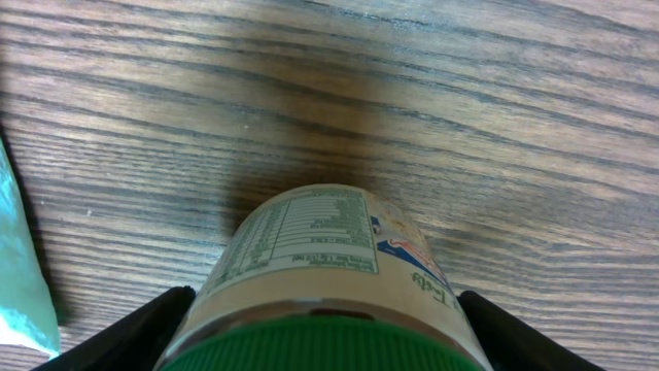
A sideways reach starts at the green packet located at (28, 319) and ends at the green ribbed lid located at (321, 343). Which image direction is that, right or left?
Answer:
right
Is the green packet located at (28, 319) closer to the image's left edge than to its right edge?
Answer:
yes
If a portrait-mode effect kept the foreground crisp and blurred the background, which of the green ribbed lid located at (321, 343) or the green packet located at (28, 319) would end up sharper?
Answer:
the green ribbed lid
Does `assert z(the green ribbed lid located at (321, 343)) <= z(the green packet located at (28, 319))` pass, with z the distance along the camera's optical axis?
Answer:
yes
